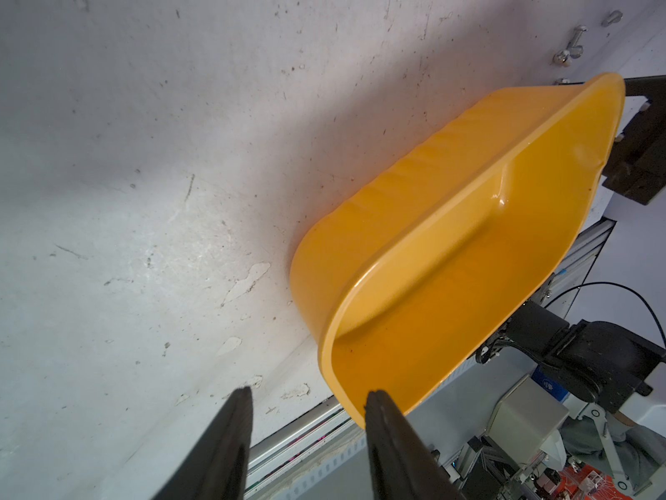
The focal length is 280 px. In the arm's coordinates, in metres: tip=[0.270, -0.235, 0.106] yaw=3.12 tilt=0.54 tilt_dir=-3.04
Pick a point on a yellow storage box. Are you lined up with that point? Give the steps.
Yellow storage box: pixel (418, 266)
Going straight down, the gripper lands at: (235, 281)
Offset right in the image ≈ 0.165 m
Offset up in the image ≈ -0.033 m, ignoring height (the point only appears above the landing spot because of the viewpoint)
Image right, in the arm's axes = (cos(yaw), sin(yaw)) = (cos(3.12), sin(3.12)) = (-1.000, 0.022)
Image up, in the arm's axes = (-sin(yaw), cos(yaw)) = (-0.022, -1.000)
Move = offset right · image right + offset up · image up = 0.165 · (-1.000, 0.022) + (-0.033) · (-0.022, -1.000) = (-0.164, 0.037) m
New position = tip + move = (0.270, -0.235) + (-0.164, 0.037) = (0.106, -0.198) m
Length of the move = √((-0.164)² + 0.037²) = 0.168 m
Lined up (within 0.02 m)? 0.168 ≥ 0.02, so no
